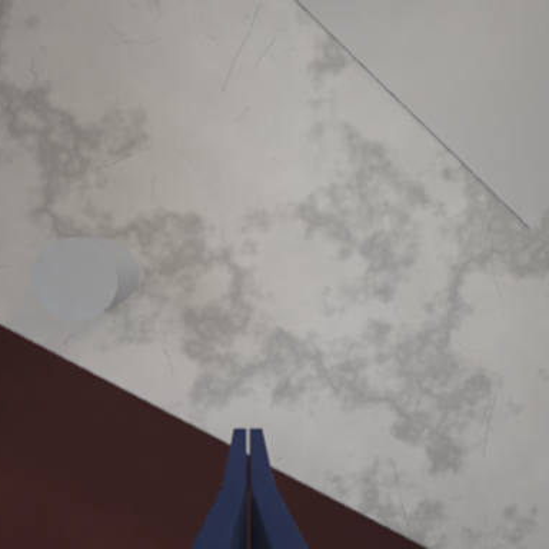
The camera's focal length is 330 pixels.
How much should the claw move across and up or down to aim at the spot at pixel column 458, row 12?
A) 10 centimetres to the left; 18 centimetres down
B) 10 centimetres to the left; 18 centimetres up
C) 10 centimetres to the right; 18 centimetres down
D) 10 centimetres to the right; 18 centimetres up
D)
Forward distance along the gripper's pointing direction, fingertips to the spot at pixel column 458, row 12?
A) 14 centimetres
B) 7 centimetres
B)
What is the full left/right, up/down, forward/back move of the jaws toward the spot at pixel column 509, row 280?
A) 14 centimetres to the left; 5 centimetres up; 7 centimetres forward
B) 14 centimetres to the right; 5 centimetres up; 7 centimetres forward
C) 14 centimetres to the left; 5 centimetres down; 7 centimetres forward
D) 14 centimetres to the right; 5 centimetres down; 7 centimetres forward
B)
